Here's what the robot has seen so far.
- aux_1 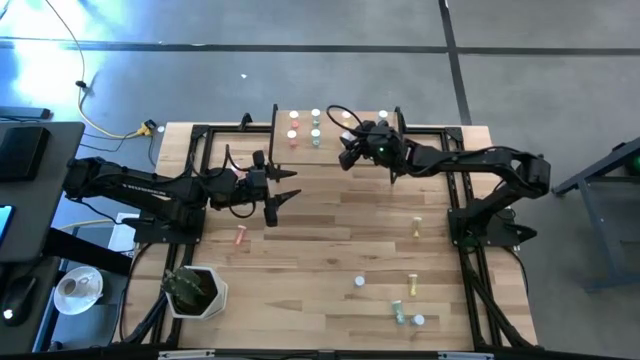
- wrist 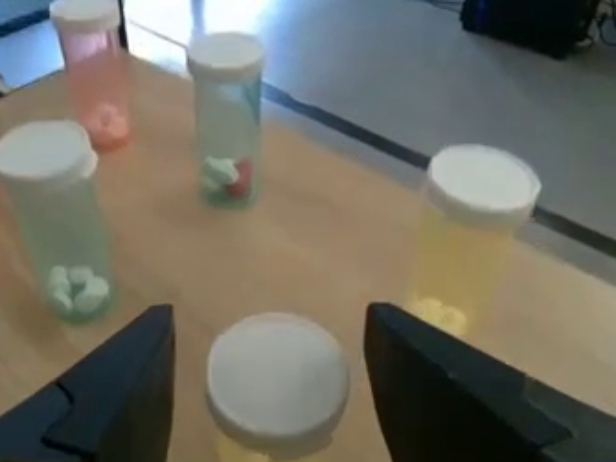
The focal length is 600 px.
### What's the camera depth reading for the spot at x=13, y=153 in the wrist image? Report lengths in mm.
149 millimeters

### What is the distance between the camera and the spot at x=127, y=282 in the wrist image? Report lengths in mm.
200 millimeters

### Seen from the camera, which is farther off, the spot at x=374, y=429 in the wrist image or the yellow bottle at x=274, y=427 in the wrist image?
The spot at x=374, y=429 in the wrist image

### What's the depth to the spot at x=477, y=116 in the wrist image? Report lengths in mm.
2161 millimeters

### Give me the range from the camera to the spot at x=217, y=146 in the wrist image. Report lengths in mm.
222 millimeters

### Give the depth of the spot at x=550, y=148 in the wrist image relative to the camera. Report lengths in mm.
2044 millimeters

